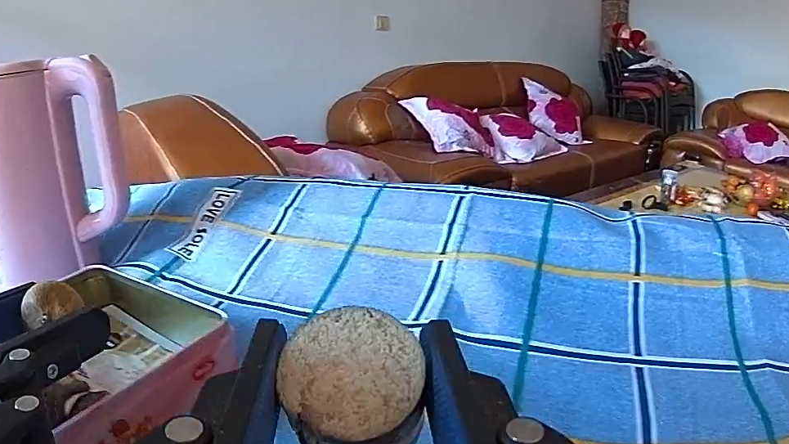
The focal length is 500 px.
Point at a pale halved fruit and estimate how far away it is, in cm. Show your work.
Pixel: (351, 373)
Edge pixels: (277, 390), (423, 390)
Size in pixels = 423 - 277 = 146 px
Physical size ~ 3.0 cm
Depth = focal length * physical size / size in pixels = 500 * 3.0 / 146 = 10.3 cm
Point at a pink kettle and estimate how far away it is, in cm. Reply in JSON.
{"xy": [33, 172], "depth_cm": 38.6}
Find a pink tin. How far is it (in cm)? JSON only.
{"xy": [172, 369], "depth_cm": 23.5}
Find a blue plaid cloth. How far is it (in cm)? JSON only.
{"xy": [629, 336], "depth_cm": 29.2}
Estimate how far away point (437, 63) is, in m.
2.85
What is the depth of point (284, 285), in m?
0.40
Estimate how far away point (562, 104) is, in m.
2.98
